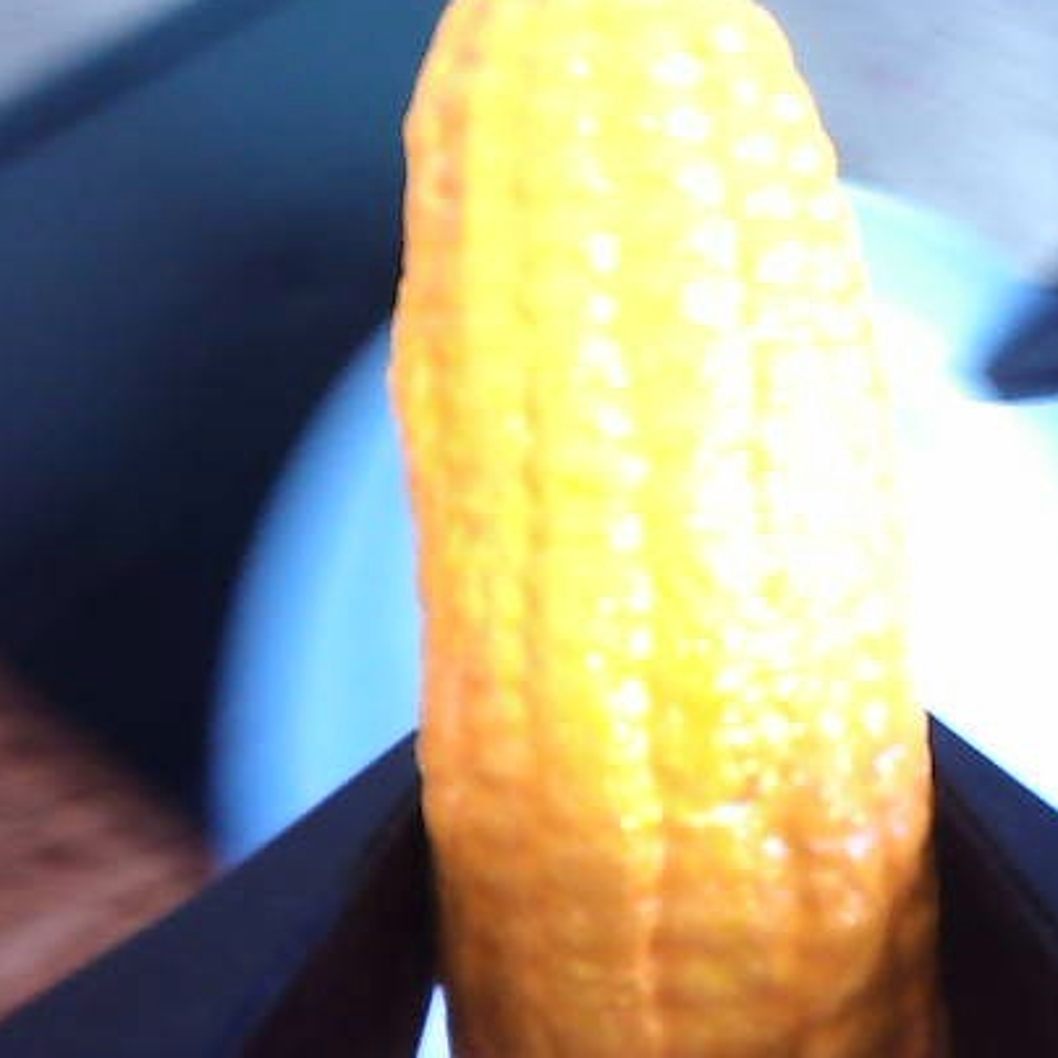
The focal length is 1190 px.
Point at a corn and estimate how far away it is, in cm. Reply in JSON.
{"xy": [650, 532], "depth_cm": 8.3}
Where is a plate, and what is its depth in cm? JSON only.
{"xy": [1056, 661], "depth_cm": 30.3}
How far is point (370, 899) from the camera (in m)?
0.092
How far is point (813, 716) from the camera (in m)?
0.085
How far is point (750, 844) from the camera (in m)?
0.082
